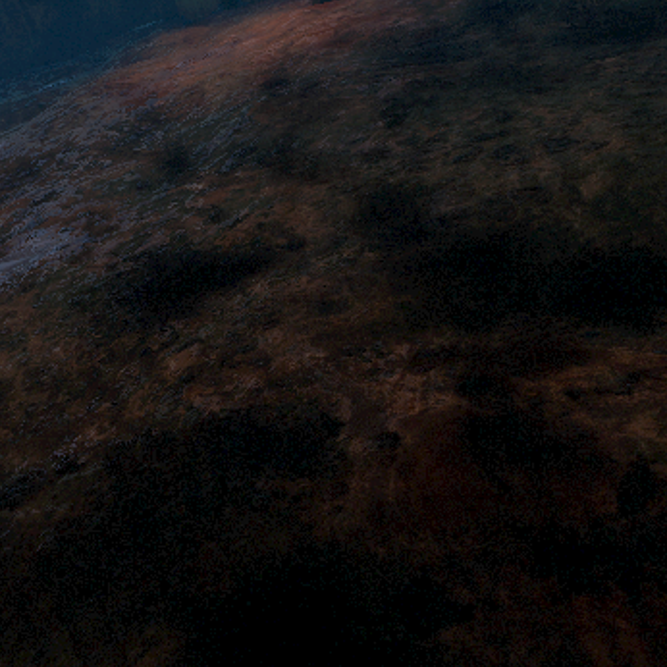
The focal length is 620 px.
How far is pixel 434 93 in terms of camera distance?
489 centimetres

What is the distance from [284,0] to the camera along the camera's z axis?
37.4 feet

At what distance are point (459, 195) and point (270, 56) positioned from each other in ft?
17.4

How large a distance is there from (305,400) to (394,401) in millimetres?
362

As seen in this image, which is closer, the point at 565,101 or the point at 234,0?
the point at 565,101

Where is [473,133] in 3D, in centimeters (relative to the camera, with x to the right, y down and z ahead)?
(84, -123, 405)

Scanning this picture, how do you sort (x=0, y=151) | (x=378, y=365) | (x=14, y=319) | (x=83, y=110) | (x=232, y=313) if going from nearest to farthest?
1. (x=378, y=365)
2. (x=232, y=313)
3. (x=14, y=319)
4. (x=0, y=151)
5. (x=83, y=110)

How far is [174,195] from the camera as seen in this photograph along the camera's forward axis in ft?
15.3

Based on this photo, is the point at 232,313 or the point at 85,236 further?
the point at 85,236

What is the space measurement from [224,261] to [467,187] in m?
1.38

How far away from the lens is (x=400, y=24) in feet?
24.1

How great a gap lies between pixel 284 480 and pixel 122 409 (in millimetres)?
941

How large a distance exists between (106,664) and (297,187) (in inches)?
126

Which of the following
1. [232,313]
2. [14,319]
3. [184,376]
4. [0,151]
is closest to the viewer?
[184,376]

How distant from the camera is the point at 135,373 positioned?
2770 mm

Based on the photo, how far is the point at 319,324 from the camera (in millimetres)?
2742

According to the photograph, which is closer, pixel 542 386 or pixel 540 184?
pixel 542 386

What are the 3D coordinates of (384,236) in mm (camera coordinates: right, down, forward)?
(247, -503, 3320)

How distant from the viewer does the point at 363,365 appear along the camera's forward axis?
7.94ft

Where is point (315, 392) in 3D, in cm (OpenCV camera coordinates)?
(-8, 23, 235)

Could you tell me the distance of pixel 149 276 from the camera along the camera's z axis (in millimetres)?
3615

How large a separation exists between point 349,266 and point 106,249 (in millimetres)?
1899

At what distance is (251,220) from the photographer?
3925 millimetres
